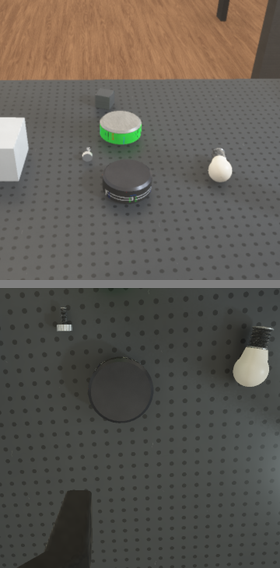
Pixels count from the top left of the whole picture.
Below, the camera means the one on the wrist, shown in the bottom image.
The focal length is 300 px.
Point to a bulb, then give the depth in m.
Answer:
(254, 359), 0.382 m

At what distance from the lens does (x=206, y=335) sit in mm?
403

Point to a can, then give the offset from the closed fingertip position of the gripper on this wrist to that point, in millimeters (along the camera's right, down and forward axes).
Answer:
(120, 390), offset (-43, -78, 278)

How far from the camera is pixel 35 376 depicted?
396mm

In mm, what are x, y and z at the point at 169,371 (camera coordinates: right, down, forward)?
(39, -78, 412)

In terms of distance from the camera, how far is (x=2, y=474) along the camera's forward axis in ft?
1.423

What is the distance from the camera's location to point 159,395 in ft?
1.381

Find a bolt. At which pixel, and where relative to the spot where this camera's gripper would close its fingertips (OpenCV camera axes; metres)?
(64, 322), offset (-0.115, -0.165, 0.268)

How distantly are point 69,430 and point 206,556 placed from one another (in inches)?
12.28

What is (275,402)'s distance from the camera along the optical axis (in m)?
0.440

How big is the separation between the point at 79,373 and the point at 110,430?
0.305 feet

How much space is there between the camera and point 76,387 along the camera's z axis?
406 millimetres

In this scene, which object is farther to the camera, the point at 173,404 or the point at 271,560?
the point at 271,560

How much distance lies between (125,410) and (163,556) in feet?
0.889

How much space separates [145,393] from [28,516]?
273 mm

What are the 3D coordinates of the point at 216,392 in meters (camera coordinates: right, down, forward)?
(0.106, -0.051, 0.427)

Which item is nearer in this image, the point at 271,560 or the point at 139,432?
the point at 139,432

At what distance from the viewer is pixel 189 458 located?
453 mm

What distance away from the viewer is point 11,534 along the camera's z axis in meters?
0.466
